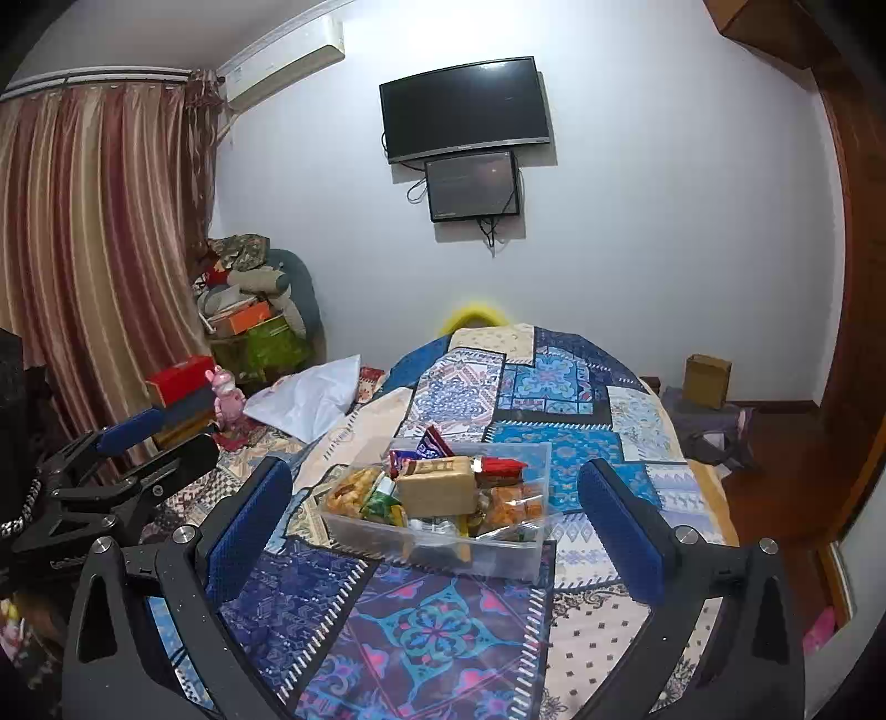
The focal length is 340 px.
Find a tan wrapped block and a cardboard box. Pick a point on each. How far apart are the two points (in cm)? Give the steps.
Tan wrapped block: pixel (437, 492), depth ≈ 32.4 cm
Cardboard box: pixel (706, 380), depth ≈ 104.4 cm
Offset across the image ≈ 109.1 cm
Depth offset = 104.4 − 32.4 = 72.0 cm
Straight-line distance = √(offset across the image² + depth offset²) = √(109.1² + 72.0²) = 130.7 cm
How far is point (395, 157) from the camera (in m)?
1.33
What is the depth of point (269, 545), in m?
0.39
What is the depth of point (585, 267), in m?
1.34
